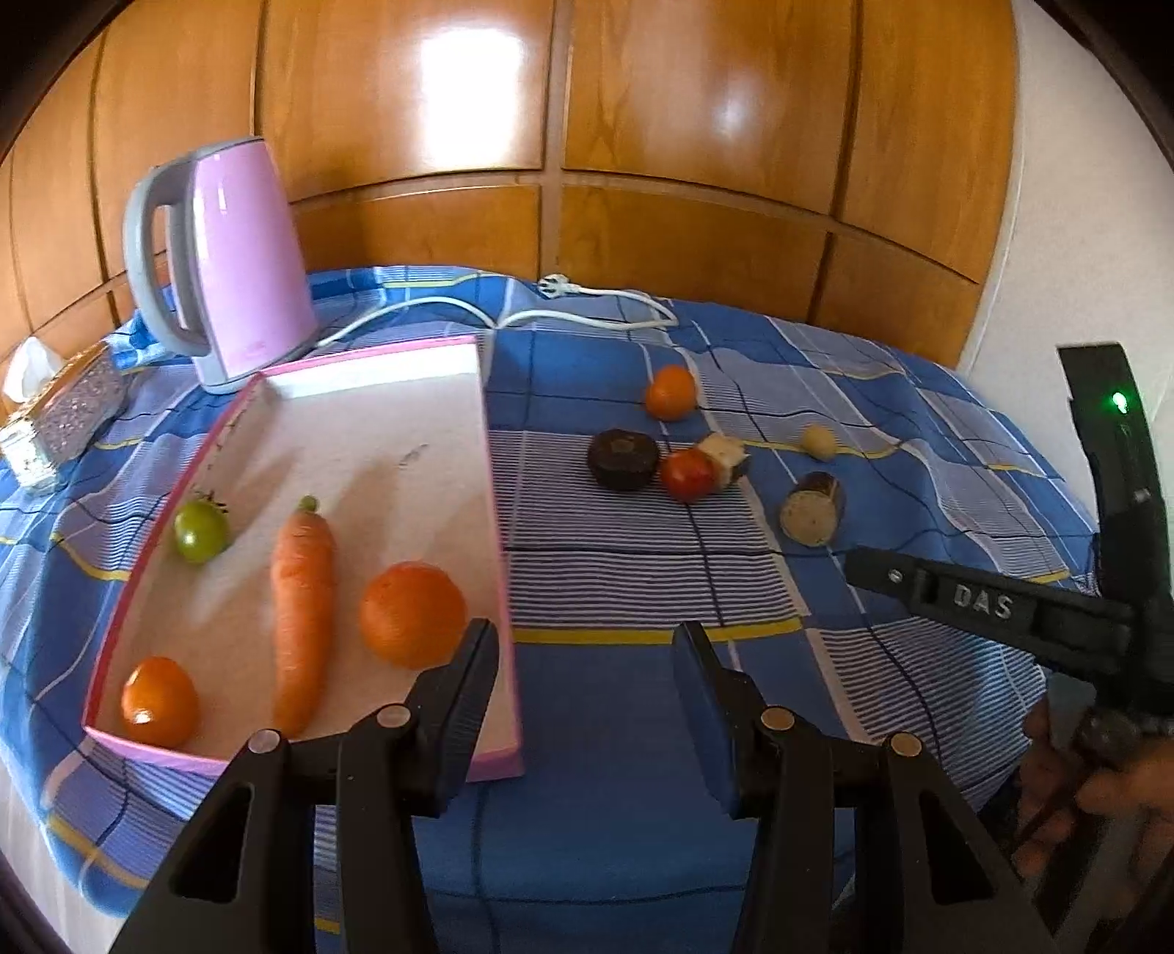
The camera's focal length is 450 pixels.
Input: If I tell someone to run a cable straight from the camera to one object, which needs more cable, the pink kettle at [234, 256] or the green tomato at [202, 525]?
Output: The pink kettle.
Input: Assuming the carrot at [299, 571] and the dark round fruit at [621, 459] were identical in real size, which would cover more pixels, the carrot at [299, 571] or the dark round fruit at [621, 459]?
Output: The carrot.
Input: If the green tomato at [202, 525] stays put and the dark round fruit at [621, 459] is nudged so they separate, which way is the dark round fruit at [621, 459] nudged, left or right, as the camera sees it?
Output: Right.
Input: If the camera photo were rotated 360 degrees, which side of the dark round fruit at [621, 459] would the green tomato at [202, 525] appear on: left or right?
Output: Left.
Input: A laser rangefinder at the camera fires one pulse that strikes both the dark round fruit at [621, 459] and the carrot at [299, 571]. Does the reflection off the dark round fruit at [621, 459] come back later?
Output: Yes.
